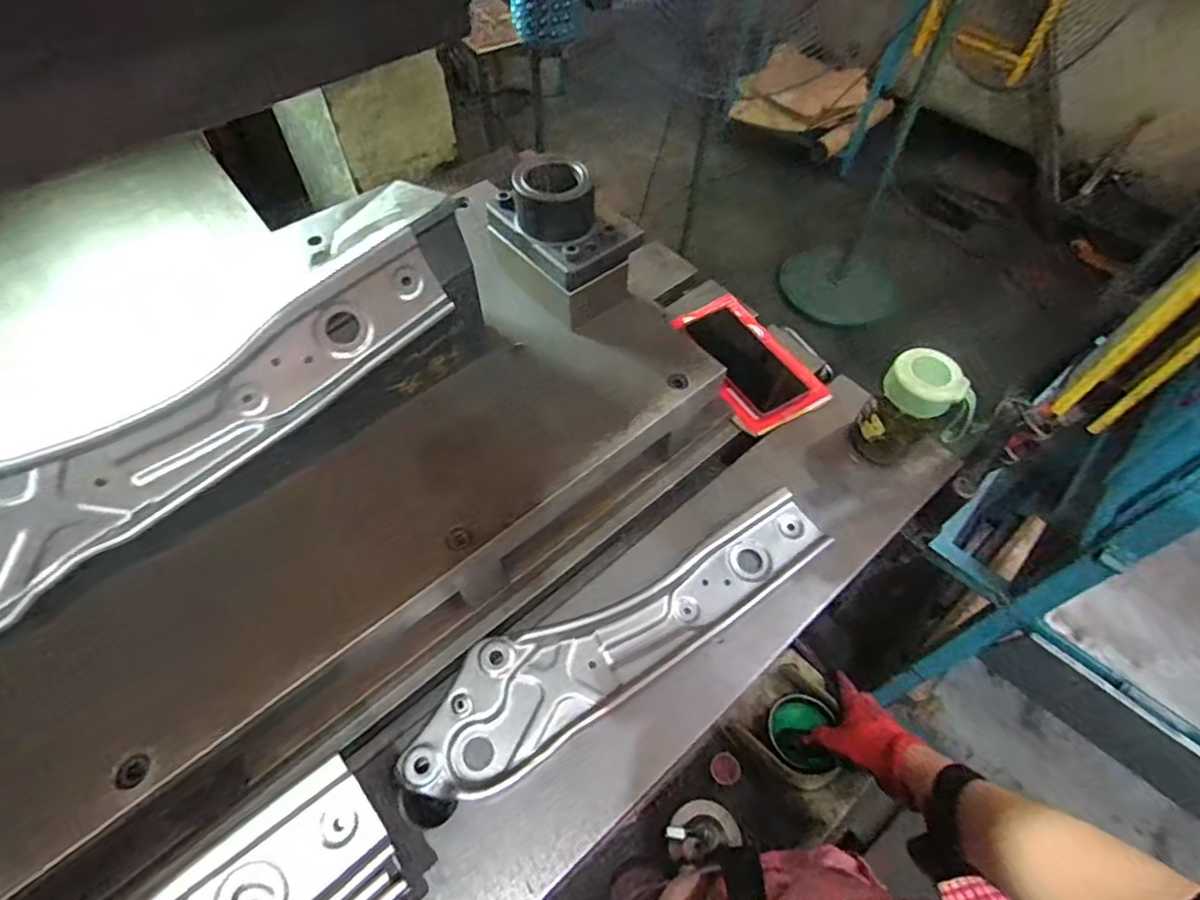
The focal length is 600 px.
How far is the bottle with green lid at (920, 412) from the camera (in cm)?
62.6
